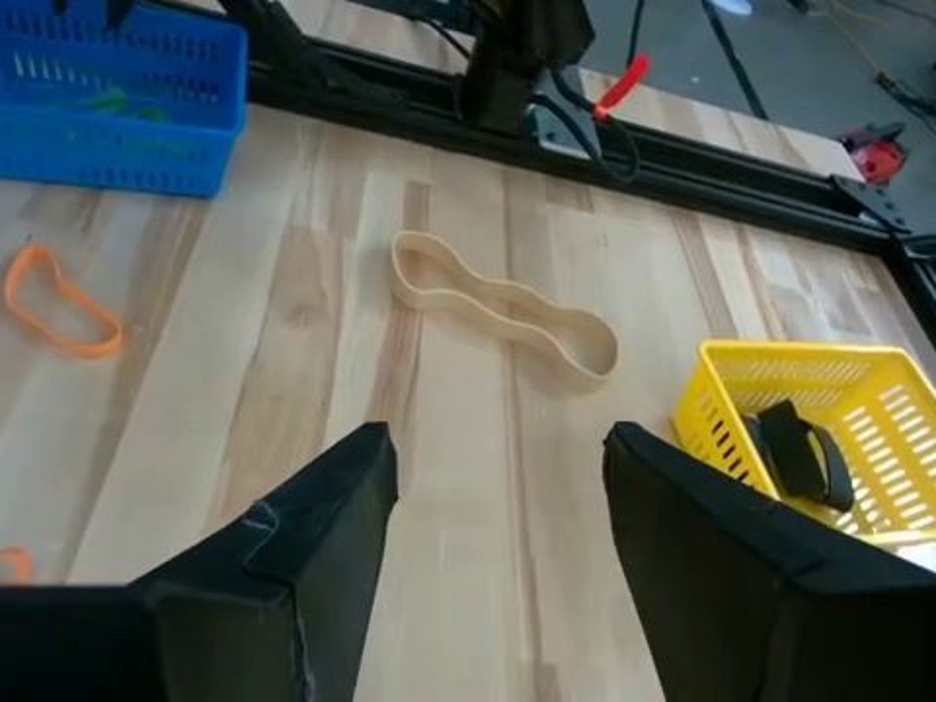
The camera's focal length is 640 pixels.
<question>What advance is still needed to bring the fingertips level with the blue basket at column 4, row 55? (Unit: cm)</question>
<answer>32.0 cm</answer>
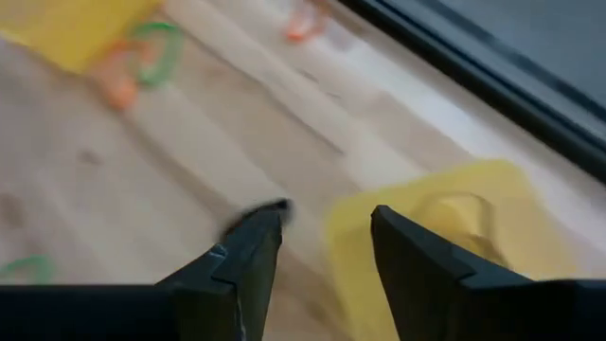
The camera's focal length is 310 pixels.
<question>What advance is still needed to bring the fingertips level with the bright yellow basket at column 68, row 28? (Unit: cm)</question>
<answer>19.3 cm</answer>
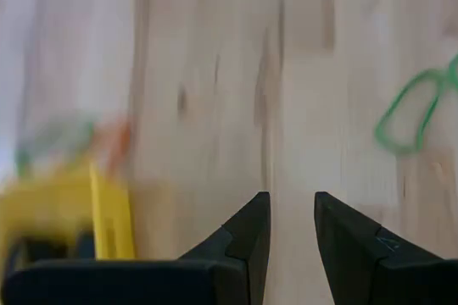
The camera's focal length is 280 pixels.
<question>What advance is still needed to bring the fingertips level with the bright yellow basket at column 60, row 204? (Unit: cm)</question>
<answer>8.4 cm</answer>
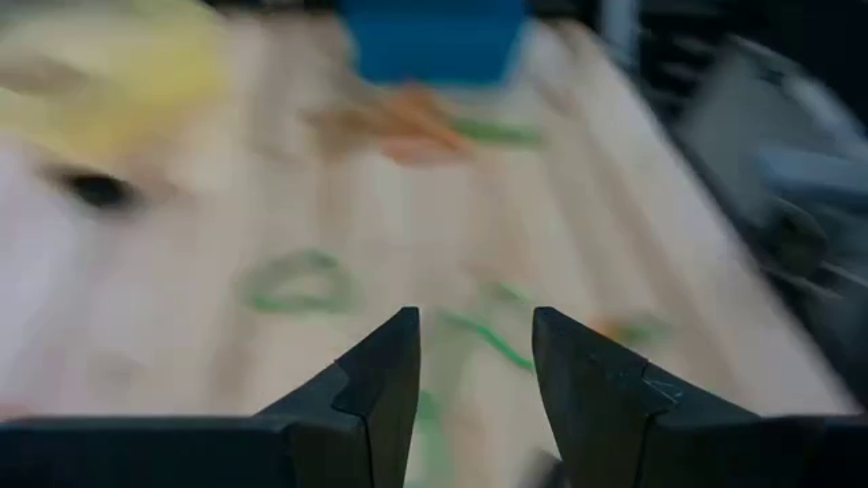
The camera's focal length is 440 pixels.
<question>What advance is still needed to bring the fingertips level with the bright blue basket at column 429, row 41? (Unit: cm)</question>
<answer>39.4 cm</answer>
